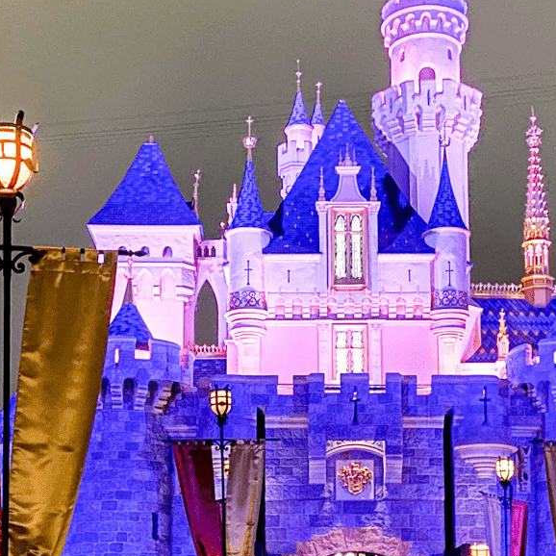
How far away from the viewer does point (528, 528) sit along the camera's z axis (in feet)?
96.9

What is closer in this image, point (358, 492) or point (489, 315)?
point (358, 492)

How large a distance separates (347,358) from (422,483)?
9273 millimetres

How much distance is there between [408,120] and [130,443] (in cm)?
2065

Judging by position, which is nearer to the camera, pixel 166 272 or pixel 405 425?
pixel 405 425

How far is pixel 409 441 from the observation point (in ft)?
98.0

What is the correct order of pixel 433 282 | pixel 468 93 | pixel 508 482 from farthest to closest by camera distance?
pixel 468 93 → pixel 433 282 → pixel 508 482

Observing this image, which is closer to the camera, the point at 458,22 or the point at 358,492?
the point at 358,492

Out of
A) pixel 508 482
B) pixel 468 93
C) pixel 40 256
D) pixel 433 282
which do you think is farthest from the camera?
pixel 468 93

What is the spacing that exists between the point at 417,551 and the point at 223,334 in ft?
77.8

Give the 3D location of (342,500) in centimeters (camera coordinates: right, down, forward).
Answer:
(137, 470, 2951)

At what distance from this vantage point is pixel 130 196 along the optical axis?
43.8m

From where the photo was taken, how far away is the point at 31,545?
7919 millimetres

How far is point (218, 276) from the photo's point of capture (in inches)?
1917

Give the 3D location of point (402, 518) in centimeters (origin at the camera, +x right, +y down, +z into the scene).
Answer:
(262, 508, 2939)

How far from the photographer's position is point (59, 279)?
27.2 feet

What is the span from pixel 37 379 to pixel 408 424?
22304 mm

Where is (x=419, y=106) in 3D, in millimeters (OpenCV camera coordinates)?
(4669, -5637, 46466)

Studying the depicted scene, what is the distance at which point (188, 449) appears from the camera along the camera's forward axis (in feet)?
73.0

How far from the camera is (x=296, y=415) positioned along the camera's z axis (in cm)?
3007

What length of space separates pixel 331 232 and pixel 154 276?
635cm

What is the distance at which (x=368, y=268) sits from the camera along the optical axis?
1526 inches

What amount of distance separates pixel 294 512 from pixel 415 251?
472 inches
